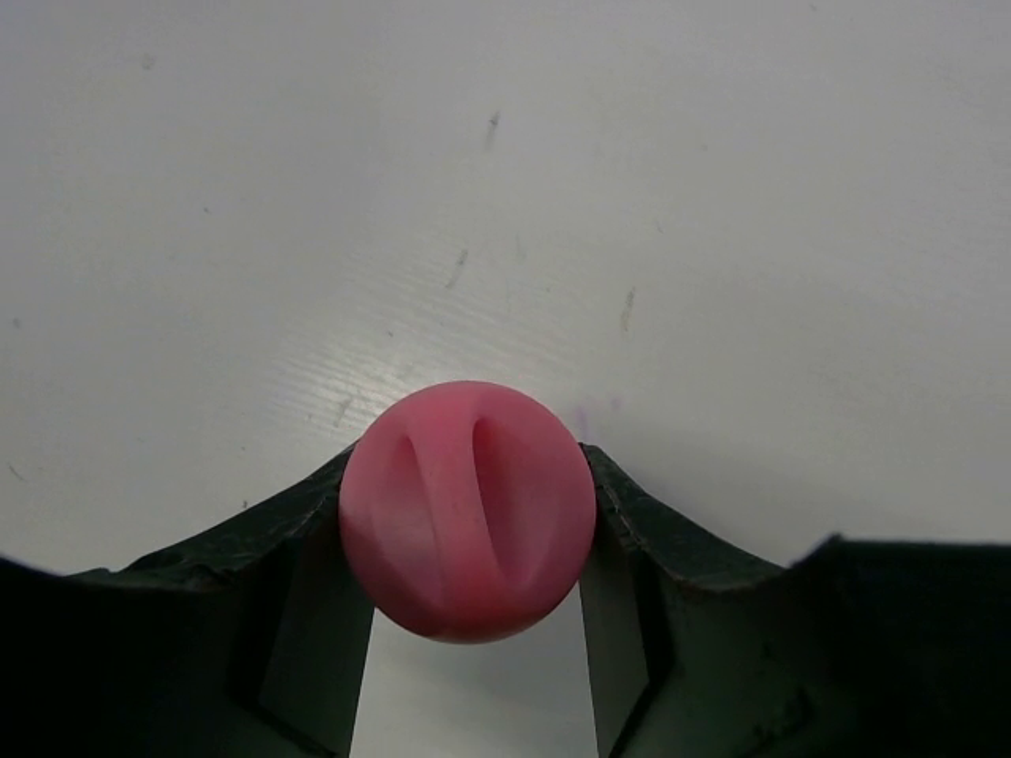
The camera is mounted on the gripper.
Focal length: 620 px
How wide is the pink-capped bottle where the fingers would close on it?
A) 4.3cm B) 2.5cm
A
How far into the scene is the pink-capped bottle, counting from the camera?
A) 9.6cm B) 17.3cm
A
